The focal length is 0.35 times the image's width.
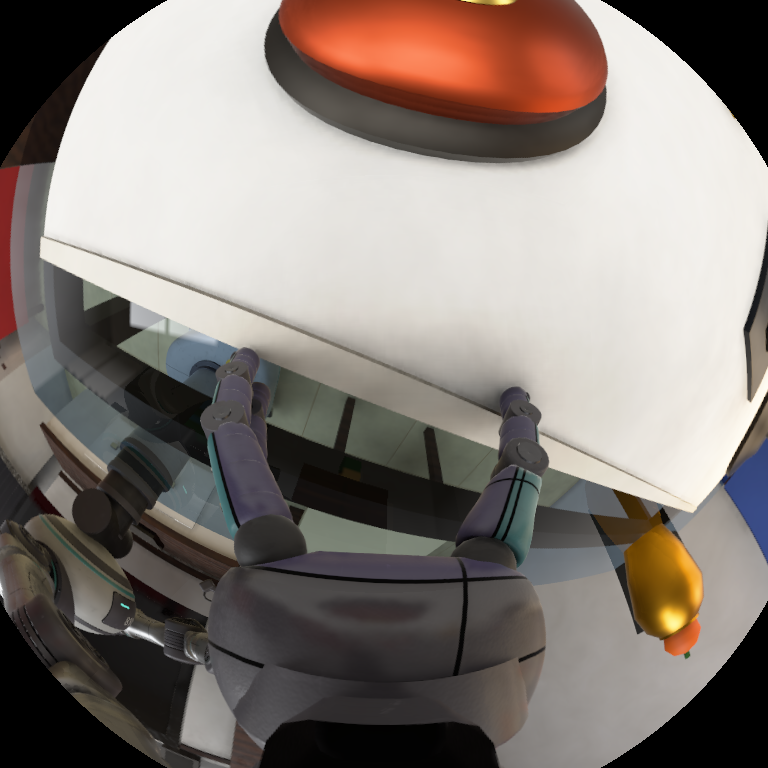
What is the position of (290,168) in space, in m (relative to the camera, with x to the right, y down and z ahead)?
(-0.028, -0.065, 0.058)

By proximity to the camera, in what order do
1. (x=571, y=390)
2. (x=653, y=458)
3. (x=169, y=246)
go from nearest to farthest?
(x=169, y=246)
(x=571, y=390)
(x=653, y=458)

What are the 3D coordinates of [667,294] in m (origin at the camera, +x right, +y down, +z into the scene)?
(0.131, -0.041, 0.067)

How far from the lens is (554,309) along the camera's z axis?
0.078 metres

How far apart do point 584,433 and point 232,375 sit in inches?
6.00

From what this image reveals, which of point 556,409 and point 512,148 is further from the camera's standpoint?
point 556,409

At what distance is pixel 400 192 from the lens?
6.3 centimetres

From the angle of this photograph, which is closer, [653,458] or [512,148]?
[512,148]

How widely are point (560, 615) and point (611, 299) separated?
1814 mm

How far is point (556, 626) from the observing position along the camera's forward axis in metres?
0.825

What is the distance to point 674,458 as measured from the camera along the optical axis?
124 millimetres

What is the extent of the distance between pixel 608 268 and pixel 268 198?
121mm

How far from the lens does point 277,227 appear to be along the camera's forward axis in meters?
0.068

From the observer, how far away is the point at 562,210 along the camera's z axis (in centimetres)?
6.0

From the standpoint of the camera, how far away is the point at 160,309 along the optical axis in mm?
77

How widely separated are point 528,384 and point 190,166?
0.499ft

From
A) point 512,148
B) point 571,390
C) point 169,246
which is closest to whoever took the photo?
point 512,148

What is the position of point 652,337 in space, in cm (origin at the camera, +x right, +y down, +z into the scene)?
(12.7, -2.2, 7.8)

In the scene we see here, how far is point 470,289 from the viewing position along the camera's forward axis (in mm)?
77

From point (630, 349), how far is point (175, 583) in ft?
7.136

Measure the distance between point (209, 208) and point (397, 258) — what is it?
68 millimetres

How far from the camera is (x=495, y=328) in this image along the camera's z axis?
0.083 m
